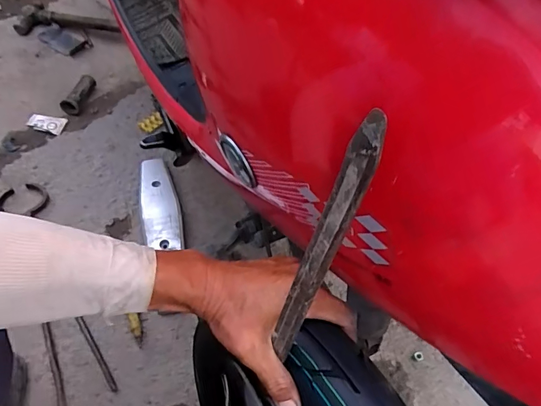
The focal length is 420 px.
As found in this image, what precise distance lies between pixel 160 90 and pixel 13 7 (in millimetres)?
928

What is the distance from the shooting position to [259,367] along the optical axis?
1.087 ft

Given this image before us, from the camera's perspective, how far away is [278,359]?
0.33m

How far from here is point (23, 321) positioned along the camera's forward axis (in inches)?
12.36

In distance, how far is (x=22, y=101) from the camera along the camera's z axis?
101.0 cm

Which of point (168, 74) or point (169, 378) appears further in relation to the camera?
point (169, 378)

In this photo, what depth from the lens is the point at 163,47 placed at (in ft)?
2.20

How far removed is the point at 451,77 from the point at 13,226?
1.111 feet

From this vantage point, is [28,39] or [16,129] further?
[28,39]

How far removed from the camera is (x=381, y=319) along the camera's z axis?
0.43 metres

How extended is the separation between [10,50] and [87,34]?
19.9 centimetres

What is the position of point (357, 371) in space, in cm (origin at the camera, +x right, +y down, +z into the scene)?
(6.6, 12.8, 32.1)

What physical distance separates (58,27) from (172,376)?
998 millimetres

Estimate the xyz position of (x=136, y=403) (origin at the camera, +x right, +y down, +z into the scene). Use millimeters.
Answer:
(-212, 316, 669)

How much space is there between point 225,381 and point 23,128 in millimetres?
806

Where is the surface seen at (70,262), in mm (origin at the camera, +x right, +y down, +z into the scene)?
(-145, 43, 307)

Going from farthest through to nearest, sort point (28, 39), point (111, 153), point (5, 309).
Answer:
point (28, 39) > point (111, 153) > point (5, 309)

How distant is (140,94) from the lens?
1.08m

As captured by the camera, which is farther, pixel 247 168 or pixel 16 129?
pixel 16 129

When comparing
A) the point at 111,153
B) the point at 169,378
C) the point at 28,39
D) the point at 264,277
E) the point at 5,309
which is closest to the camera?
the point at 5,309

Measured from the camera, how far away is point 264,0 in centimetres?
40.8

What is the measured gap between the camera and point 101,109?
1028mm

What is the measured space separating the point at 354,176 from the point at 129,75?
1.06 meters
